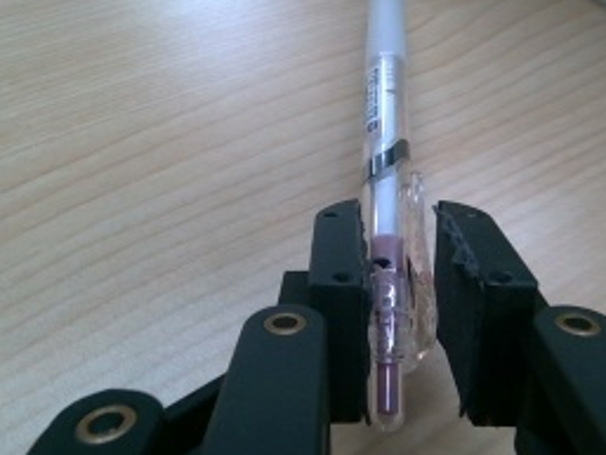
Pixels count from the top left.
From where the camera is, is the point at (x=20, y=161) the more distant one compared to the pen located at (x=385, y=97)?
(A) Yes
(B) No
A
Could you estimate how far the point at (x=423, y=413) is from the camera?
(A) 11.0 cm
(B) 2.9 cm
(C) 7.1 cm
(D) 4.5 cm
A
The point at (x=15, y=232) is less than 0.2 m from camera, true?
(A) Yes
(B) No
A
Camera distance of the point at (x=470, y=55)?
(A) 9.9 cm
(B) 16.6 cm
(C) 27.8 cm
B
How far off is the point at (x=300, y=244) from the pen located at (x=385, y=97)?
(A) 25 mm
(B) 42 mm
B
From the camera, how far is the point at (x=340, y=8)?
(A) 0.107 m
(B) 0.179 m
B
